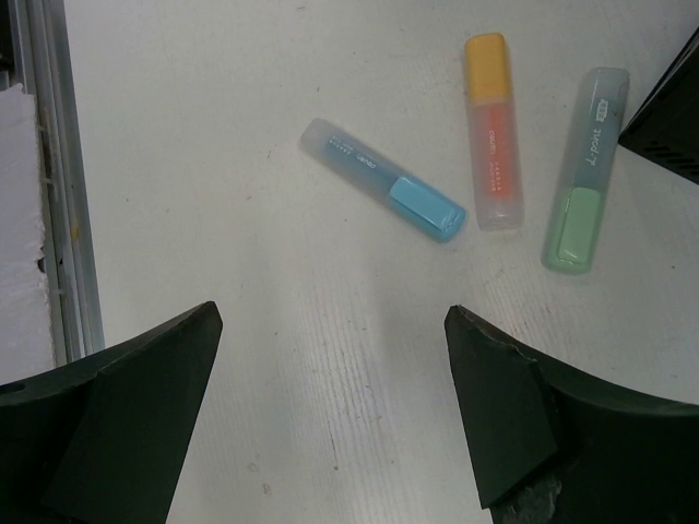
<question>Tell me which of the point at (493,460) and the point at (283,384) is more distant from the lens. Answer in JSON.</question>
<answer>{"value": "point at (283,384)"}</answer>
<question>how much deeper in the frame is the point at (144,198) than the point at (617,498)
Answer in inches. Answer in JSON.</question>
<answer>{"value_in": 10.2}</answer>
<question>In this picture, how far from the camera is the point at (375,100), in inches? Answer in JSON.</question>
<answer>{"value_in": 11.2}</answer>
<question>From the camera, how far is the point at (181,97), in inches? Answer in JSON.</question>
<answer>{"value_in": 12.7}</answer>
